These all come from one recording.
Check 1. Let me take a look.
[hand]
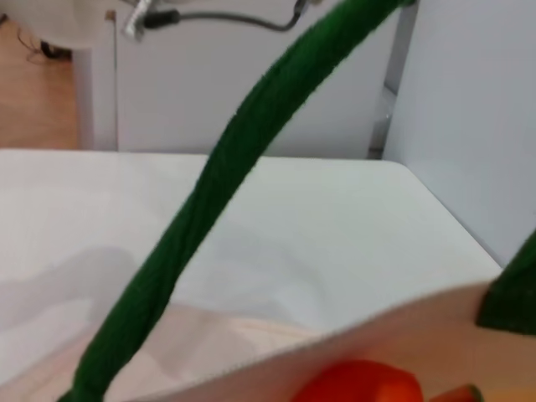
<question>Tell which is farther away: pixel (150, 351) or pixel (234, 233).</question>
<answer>pixel (234, 233)</answer>
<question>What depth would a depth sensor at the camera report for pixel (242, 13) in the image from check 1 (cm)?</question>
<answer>67.3</answer>
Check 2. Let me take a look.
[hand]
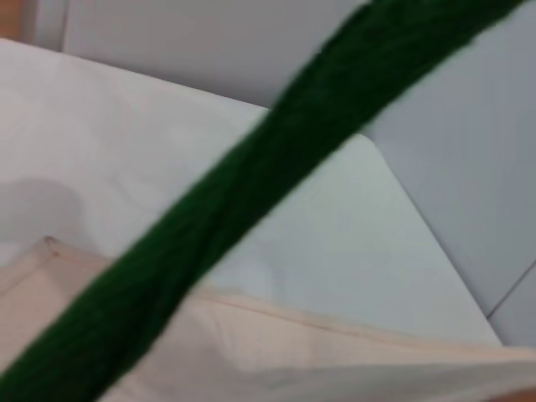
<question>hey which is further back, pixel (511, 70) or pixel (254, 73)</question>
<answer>pixel (254, 73)</answer>
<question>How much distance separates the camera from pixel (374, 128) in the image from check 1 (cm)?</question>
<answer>79.7</answer>
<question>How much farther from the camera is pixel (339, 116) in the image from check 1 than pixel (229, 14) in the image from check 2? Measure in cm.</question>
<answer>13.4</answer>
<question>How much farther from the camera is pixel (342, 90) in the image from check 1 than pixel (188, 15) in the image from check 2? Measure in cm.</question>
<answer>12.3</answer>
